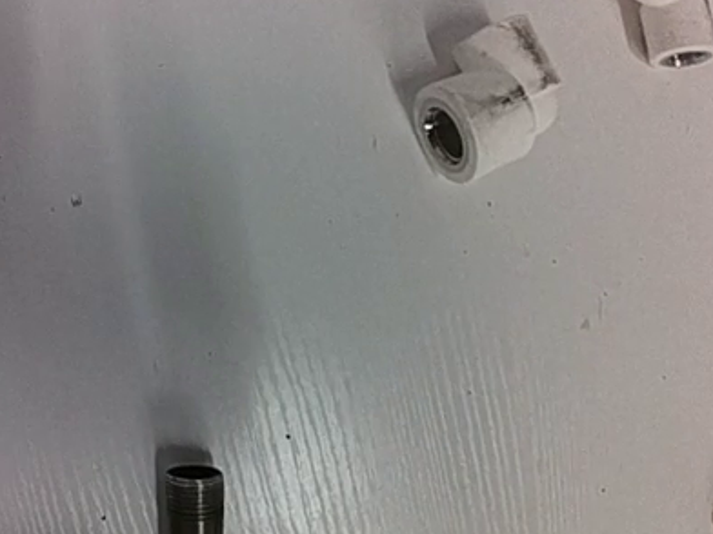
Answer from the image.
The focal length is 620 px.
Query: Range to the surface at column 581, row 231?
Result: That's 258 millimeters.
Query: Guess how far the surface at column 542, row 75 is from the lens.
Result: Estimated at 212 millimeters.
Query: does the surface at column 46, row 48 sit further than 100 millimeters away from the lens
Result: yes
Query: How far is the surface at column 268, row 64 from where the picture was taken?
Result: 214 millimeters.
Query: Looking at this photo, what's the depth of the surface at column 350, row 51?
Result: The depth is 225 millimeters.
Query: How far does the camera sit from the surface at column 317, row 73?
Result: Looks like 221 millimeters.
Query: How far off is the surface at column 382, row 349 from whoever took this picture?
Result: Looks like 226 millimeters.
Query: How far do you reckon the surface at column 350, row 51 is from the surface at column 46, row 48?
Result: The distance is about 112 millimeters.
